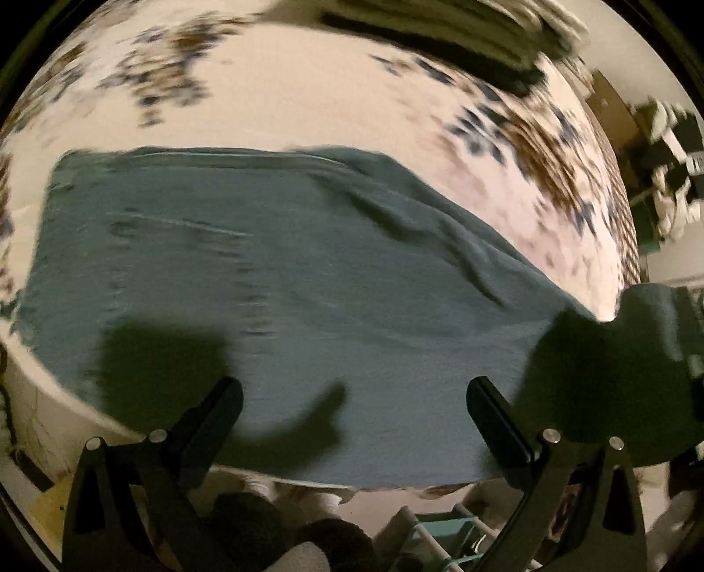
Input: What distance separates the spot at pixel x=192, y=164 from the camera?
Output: approximately 129 mm
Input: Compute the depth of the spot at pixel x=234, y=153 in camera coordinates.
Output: approximately 136 mm
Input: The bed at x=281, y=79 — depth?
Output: approximately 140 mm
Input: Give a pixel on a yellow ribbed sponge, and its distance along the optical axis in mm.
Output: I can't see the yellow ribbed sponge here.
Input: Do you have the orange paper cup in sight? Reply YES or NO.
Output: NO
